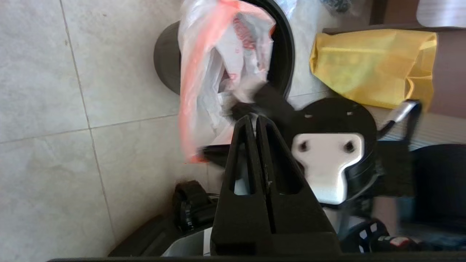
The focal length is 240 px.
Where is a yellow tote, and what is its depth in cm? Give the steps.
Position in the image: (371, 65)
Edges: (370, 106), (374, 30)
Size in the image = sqrt((374 - 370)^2 + (106 - 30)^2) = 76 px
Physical size ≈ 23.6 cm
Depth = focal length * physical size / size in the image = 240 * 23.6 / 76 = 74.5 cm
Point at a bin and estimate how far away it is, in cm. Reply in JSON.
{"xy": [284, 53], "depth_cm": 48.8}
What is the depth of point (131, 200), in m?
0.677
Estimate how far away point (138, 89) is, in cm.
61.0
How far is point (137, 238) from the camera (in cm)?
62.2
